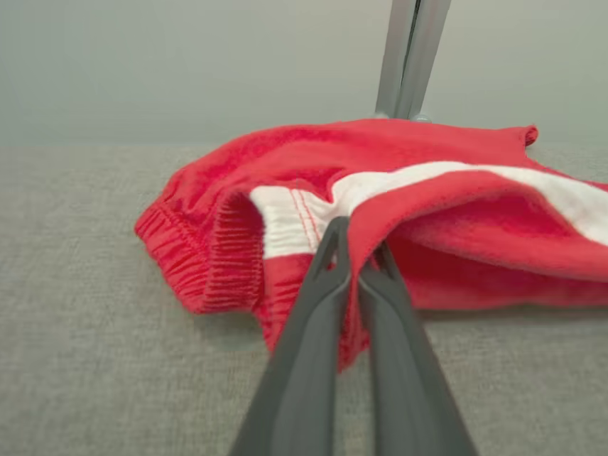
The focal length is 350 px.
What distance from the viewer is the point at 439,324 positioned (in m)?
0.14

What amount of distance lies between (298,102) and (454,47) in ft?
0.77

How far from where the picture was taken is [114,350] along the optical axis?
0.458ft

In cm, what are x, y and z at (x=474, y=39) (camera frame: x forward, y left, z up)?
(44.1, -23.6, 26.2)

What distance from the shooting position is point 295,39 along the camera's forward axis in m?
0.45

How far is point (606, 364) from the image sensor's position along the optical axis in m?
0.13

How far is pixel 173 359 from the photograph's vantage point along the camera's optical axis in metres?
0.14

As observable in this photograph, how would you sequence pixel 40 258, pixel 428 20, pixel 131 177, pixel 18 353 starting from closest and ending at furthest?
pixel 18 353 → pixel 40 258 → pixel 131 177 → pixel 428 20

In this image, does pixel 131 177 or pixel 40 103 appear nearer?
pixel 131 177

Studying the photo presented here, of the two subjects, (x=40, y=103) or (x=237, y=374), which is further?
(x=40, y=103)

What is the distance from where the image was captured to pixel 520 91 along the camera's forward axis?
493mm

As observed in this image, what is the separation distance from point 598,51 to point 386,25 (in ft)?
1.07

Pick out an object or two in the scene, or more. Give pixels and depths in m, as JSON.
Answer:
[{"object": "bare pale wall", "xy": [100, 49], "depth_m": 0.457}]

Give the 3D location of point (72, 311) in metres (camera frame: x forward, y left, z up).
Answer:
(0.152, 0.094, -0.034)

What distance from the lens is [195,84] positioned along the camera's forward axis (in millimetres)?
490

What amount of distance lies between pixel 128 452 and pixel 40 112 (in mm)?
571

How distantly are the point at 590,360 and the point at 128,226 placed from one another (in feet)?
0.73

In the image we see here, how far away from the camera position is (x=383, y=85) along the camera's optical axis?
19.31 inches
